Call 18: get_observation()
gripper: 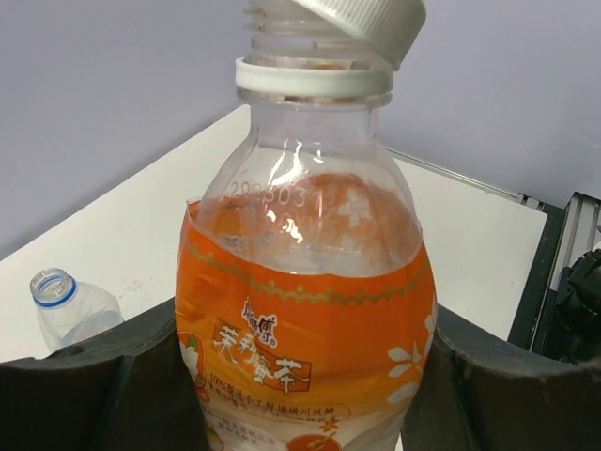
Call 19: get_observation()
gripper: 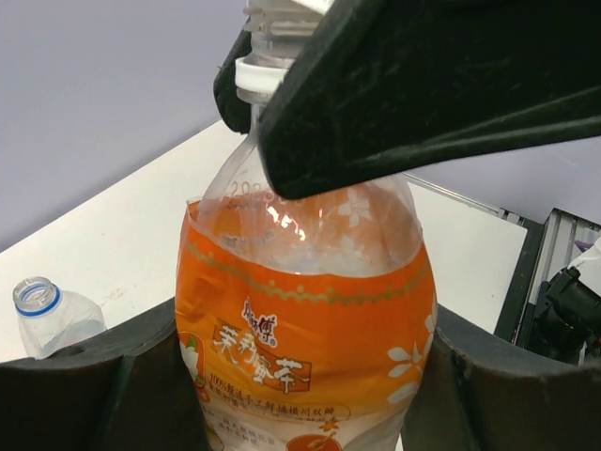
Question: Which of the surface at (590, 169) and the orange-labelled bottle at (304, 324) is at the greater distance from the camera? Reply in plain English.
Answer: When the surface at (590, 169) and the orange-labelled bottle at (304, 324) are compared by camera distance, the farther is the surface at (590, 169).

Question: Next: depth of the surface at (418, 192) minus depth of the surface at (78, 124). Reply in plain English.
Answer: The surface at (418, 192) is farther from the camera than the surface at (78, 124) by 11.8cm.

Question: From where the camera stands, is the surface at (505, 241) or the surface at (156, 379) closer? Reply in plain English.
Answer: Of the surface at (505, 241) and the surface at (156, 379), the lower depth value goes to the surface at (156, 379).

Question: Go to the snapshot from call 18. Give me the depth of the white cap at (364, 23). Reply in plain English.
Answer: The distance between the lens and the white cap at (364, 23) is 6.7cm.

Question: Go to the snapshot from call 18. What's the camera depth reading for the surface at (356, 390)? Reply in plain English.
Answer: In camera coordinates, the surface at (356, 390) has a depth of 7.4cm.

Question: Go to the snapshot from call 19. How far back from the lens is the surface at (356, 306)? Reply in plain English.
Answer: From the look of it, the surface at (356, 306) is 7.0cm from the camera.

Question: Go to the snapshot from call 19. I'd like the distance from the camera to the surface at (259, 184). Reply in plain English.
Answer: From where the picture was taken, the surface at (259, 184) is about 7.6cm away.

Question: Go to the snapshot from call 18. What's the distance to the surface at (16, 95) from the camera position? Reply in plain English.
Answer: The distance between the lens and the surface at (16, 95) is 57.8cm.

